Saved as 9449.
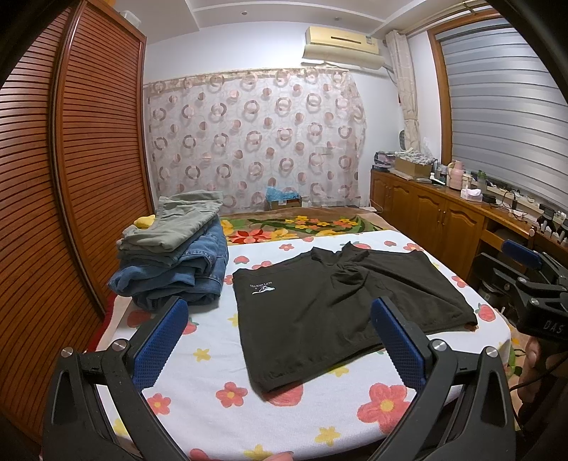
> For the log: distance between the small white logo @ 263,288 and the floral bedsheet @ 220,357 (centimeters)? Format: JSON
{"answer_cm": 14.6}
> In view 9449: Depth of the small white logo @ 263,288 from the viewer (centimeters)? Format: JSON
{"answer_cm": 36.2}
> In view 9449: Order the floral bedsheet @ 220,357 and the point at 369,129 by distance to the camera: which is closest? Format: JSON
{"answer": "floral bedsheet @ 220,357"}
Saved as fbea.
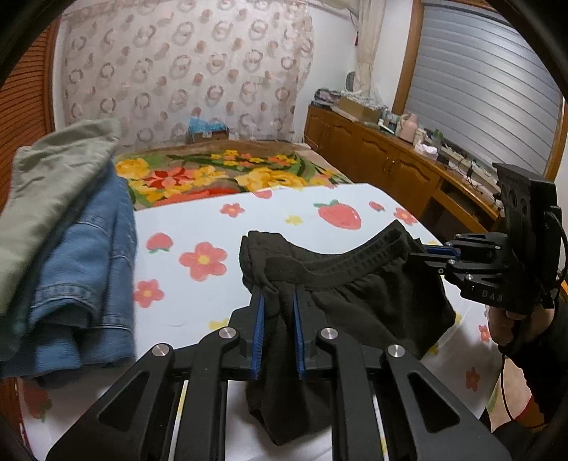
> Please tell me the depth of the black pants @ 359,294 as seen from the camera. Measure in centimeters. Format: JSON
{"answer_cm": 16.9}
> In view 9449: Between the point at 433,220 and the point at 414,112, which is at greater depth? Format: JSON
{"answer": "point at 414,112"}
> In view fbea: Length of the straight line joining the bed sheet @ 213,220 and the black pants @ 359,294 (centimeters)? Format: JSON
{"answer_cm": 20.0}
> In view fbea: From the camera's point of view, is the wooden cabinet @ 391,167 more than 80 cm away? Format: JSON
{"answer": true}
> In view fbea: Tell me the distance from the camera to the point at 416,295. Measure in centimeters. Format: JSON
{"answer_cm": 16.3}
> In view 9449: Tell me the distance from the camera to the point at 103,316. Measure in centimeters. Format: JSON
{"answer_cm": 65.0}
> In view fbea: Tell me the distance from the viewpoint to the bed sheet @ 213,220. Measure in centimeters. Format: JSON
{"answer_cm": 27.8}
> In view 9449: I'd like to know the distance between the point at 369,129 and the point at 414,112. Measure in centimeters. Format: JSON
{"answer_cm": 54.9}
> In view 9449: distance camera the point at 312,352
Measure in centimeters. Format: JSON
{"answer_cm": 23.8}
